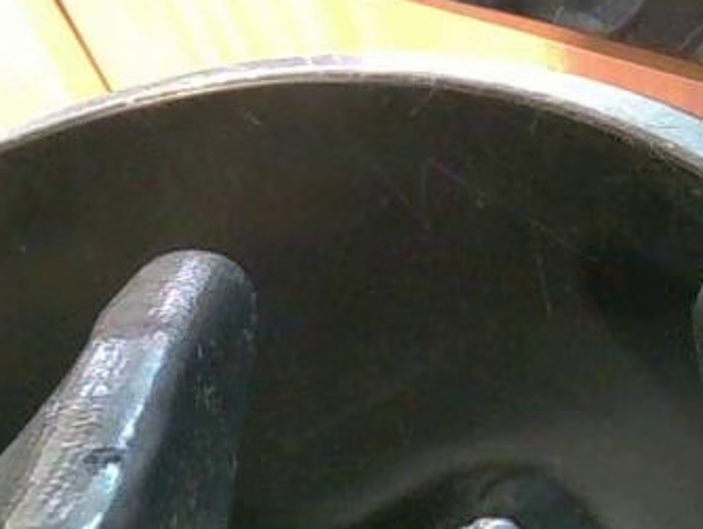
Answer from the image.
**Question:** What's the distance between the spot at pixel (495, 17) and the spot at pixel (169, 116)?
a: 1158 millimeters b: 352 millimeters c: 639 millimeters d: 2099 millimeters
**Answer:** b: 352 millimeters

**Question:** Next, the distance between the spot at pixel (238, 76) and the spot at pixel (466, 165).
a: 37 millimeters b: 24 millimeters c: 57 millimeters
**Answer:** c: 57 millimeters

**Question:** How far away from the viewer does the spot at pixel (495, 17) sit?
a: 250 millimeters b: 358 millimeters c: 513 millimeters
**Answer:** c: 513 millimeters

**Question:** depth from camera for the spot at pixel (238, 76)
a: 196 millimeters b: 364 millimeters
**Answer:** a: 196 millimeters

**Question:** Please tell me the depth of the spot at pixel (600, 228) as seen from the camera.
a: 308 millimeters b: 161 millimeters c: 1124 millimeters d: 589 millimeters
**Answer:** b: 161 millimeters

